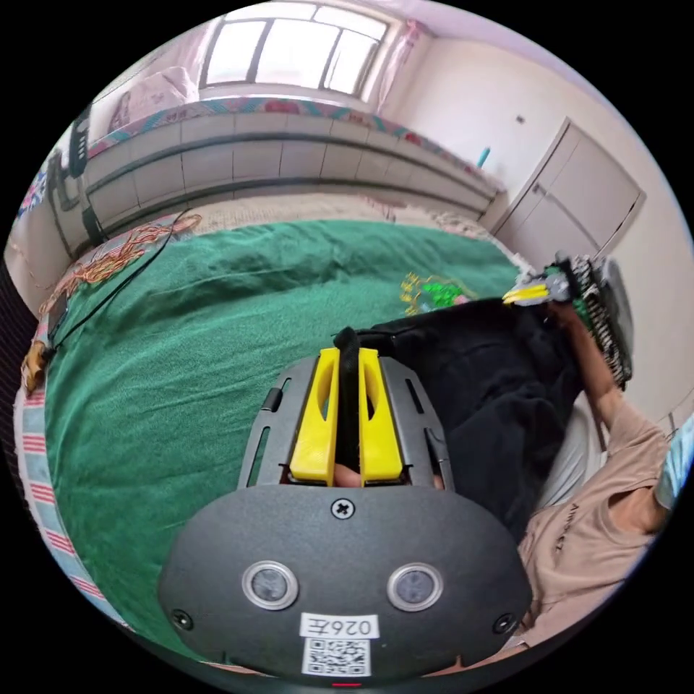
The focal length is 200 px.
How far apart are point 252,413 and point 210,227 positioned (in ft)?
2.067

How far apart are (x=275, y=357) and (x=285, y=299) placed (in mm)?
159

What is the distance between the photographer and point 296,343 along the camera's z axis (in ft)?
1.320

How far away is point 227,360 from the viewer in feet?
1.143

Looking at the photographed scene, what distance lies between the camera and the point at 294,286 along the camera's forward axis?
0.489 m

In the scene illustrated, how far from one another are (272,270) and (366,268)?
26.9cm

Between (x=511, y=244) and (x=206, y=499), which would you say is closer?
(x=206, y=499)

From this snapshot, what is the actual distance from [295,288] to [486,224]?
393.4cm

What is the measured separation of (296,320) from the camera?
431mm

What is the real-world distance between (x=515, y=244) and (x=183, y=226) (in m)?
4.124

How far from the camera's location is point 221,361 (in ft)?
1.126

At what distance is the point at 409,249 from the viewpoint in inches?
27.00

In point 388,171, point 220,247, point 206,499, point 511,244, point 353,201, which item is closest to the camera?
point 206,499

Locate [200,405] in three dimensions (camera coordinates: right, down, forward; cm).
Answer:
(-25.8, 9.0, 29.5)

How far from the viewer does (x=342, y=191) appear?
138.3 cm

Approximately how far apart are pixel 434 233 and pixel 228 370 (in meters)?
1.013

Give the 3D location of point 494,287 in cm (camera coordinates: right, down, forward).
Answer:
(70.8, -32.3, 81.0)

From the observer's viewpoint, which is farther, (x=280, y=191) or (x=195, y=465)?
(x=280, y=191)

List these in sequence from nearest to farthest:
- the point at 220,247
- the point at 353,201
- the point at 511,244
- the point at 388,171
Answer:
the point at 220,247 < the point at 353,201 < the point at 388,171 < the point at 511,244

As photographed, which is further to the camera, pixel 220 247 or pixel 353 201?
pixel 353 201

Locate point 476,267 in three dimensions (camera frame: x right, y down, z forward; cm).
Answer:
(64.9, -43.5, 85.6)

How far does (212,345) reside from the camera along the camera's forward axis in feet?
1.153

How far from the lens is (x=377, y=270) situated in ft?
1.927
